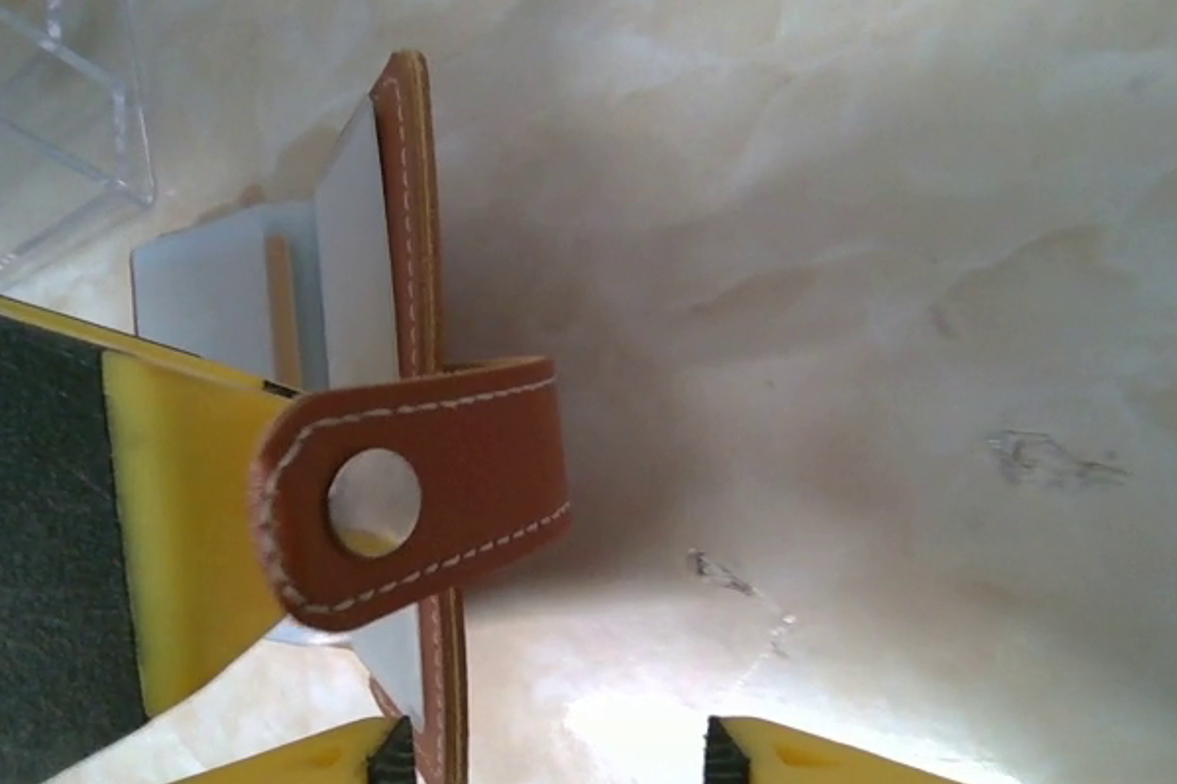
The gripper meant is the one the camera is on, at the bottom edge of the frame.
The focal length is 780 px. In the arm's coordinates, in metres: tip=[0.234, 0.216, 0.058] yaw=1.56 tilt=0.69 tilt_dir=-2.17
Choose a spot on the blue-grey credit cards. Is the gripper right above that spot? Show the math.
Blue-grey credit cards: at (224, 307)
Where the gripper would land: (718, 645)
Gap right in the image ~ -0.114 m
Gap up in the image ~ 0.064 m
Image right, in the arm's axes = (cos(yaw), sin(yaw)) = (cos(1.56), sin(1.56)) = (0.011, 1.000)
Image up, in the arm's axes = (-sin(yaw), cos(yaw)) = (-1.000, 0.011)
Move = gap right * image right + gap up * image up = -0.114 * (0.011, 1.000) + 0.064 * (-1.000, 0.011) = (-0.065, -0.113) m
Goal = tip + move = (0.234, 0.216) + (-0.065, -0.113) = (0.169, 0.103) m
Length of the move = sqrt((-0.065)**2 + (-0.113)**2) = 0.130 m
Lined up (within 0.02 m)? 0.130 >= 0.02, so no
